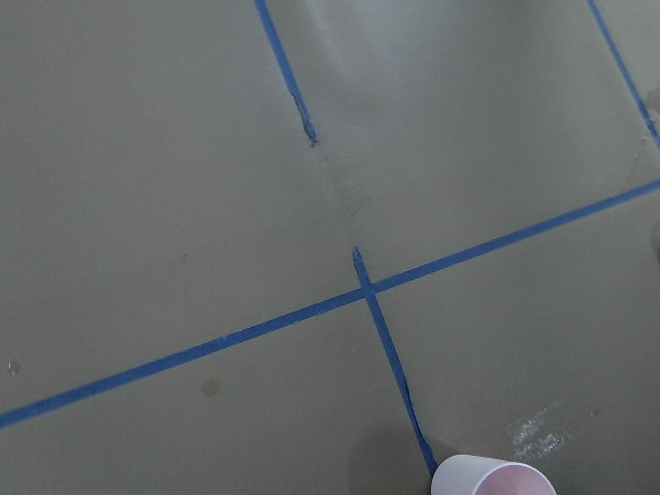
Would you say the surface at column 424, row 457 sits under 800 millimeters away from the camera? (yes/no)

yes

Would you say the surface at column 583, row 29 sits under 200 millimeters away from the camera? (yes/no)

no

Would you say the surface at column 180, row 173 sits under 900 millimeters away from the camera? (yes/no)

yes

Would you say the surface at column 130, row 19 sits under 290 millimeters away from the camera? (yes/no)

no

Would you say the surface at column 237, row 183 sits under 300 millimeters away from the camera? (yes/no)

no

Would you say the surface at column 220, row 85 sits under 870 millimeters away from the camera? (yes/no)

yes

